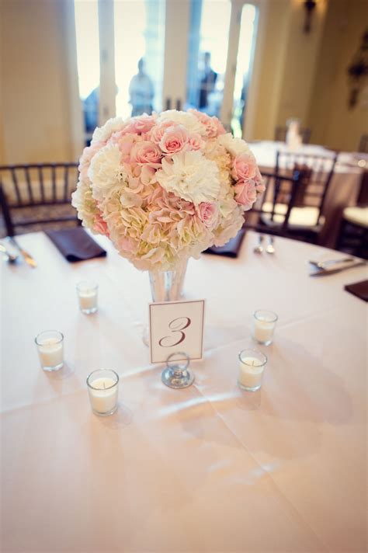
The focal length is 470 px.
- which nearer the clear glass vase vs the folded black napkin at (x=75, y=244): the clear glass vase
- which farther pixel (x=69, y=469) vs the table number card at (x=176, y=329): the table number card at (x=176, y=329)
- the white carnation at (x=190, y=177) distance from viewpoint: 61.7 centimeters
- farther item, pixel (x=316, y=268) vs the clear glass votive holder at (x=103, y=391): pixel (x=316, y=268)
